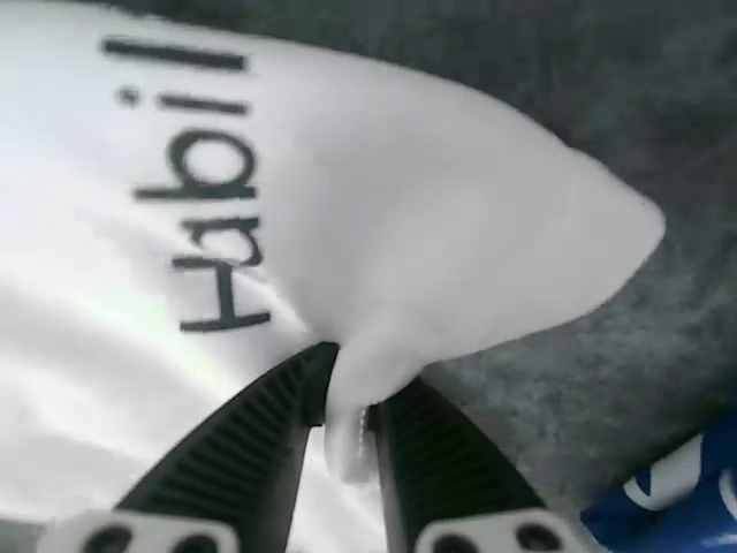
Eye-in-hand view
Q1. How far back from the lens is the spot at x=432, y=433? [cm] Round it. Spell it out.
A1. Ten centimetres.

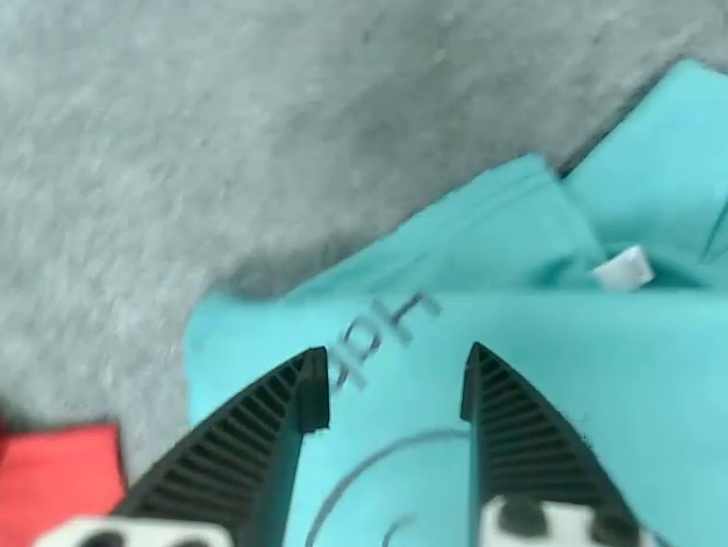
Q2. How far back from the lens is the spot at x=114, y=49? [cm] Round it. Spell it out.
A2. Twenty-two centimetres.

